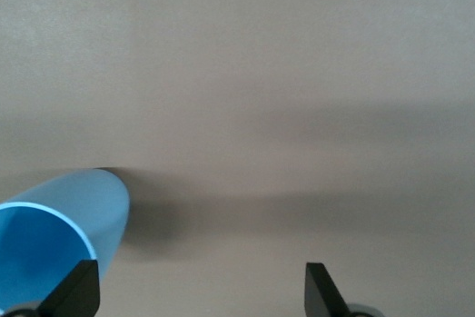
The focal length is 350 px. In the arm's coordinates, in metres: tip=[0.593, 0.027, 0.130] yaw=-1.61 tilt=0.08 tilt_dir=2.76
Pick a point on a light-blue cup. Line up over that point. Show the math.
Light-blue cup: at (23, 244)
Spot straight below the gripper: (218, 184)
Gap right in the picture ≈ -0.137 m
Gap up in the picture ≈ -0.028 m
Picture right, in the arm's axes = (cos(yaw), sin(yaw)) = (cos(-1.61), sin(-1.61)) = (-0.039, -0.999)
Picture up, in the arm's axes = (-sin(yaw), cos(yaw)) = (0.999, -0.039)
Move = gap right × picture right + gap up × picture up = -0.137 × (-0.039, -0.999) + (-0.028) × (0.999, -0.039) = (-0.023, 0.138) m
Target = tip + move = (0.593, 0.027) + (-0.023, 0.138) = (0.570, 0.165) m
Distance to move = √((-0.023)² + 0.138²) = 0.140 m
Lined up already (within 0.02 m)? 0.140 ≥ 0.02, so no
